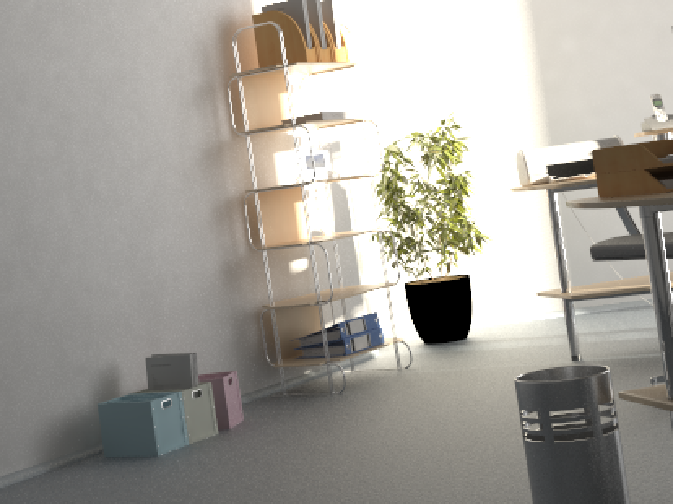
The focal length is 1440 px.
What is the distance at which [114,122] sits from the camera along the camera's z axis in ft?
18.3

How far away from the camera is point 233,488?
4.33 meters

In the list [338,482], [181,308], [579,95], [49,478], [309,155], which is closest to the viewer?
[338,482]

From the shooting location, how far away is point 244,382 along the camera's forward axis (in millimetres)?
6147

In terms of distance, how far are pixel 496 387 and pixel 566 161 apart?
111 cm

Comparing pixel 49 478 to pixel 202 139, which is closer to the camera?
pixel 49 478

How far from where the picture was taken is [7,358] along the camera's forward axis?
4951 millimetres

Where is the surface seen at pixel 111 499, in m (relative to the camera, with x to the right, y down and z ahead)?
(-0.69, 0.75, 4.40)

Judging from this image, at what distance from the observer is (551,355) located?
632cm

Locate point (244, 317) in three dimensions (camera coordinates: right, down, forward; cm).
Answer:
(-40, 28, 619)

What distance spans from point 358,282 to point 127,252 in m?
1.74

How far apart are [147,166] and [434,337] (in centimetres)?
211

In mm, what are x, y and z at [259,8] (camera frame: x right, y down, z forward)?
(-351, -1109, 6522)

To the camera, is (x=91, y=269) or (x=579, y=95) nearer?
(x=91, y=269)

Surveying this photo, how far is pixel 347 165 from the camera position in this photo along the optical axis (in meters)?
7.36

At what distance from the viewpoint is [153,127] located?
5.77 m

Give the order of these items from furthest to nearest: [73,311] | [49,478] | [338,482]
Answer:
[73,311]
[49,478]
[338,482]

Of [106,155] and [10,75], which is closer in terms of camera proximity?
[10,75]

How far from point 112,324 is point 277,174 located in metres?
1.37

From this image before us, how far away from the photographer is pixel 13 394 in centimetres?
496

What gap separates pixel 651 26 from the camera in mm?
7668

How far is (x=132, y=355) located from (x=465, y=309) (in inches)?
87.8

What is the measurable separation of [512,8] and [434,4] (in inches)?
16.2
